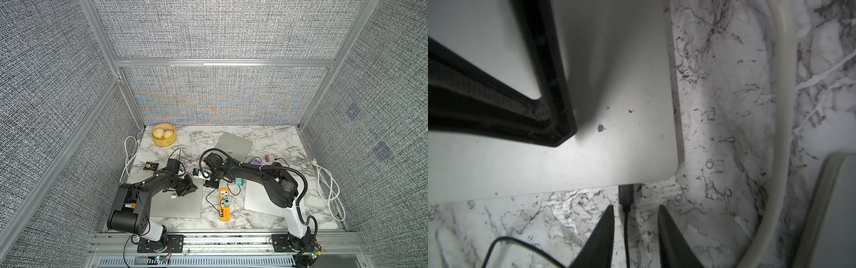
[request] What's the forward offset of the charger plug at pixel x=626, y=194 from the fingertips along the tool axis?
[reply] 7 millimeters
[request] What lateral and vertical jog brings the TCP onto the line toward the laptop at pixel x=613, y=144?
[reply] Left: 16 millimeters, up: 38 millimeters
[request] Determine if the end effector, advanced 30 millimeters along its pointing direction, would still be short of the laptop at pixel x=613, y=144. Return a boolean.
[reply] False
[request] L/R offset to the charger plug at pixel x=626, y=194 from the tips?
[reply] Left: 8 millimeters
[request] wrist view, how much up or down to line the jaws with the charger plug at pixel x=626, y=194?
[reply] Up: 9 millimeters
